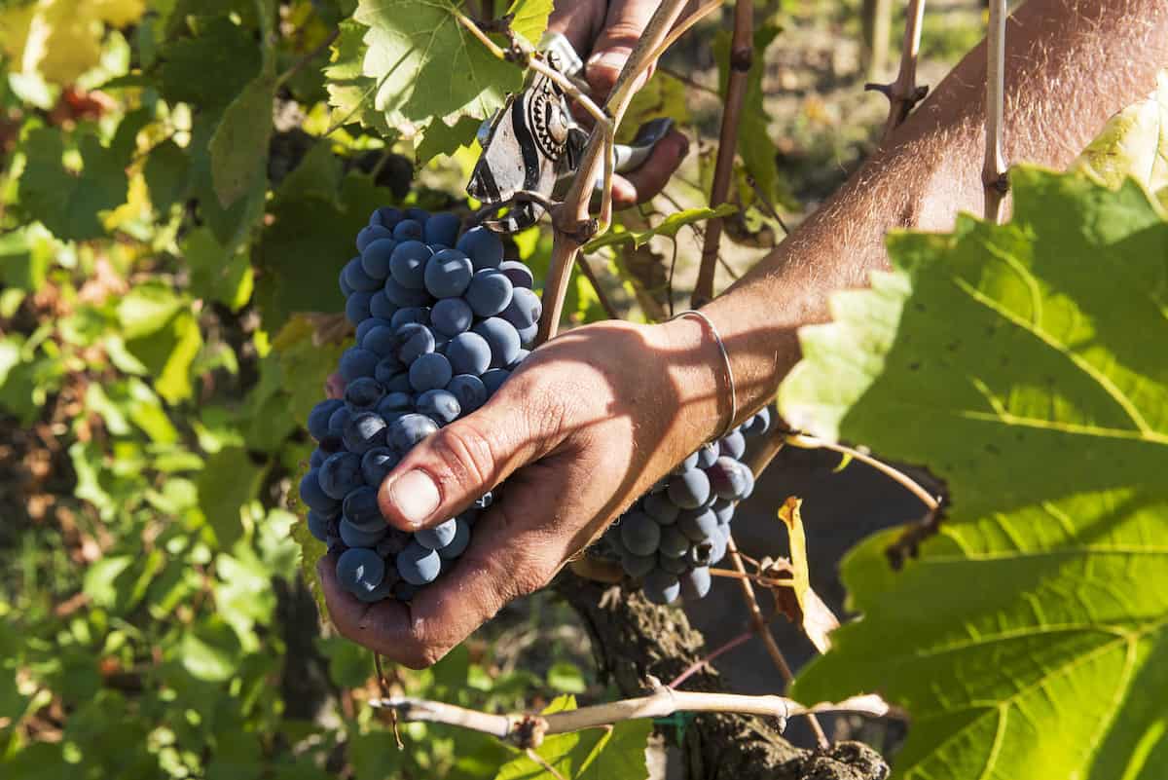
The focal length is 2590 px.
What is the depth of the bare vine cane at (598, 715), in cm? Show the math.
Endpoints: (401, 719), (879, 699)
Real size: about 17.7 cm
Size in the image = sqrt((879 - 401)^2 + (719 - 699)^2) = 478 px
Distance from the camera = focal length * real size / size in the image = 2590 * 17.7 / 478 = 95.9 cm
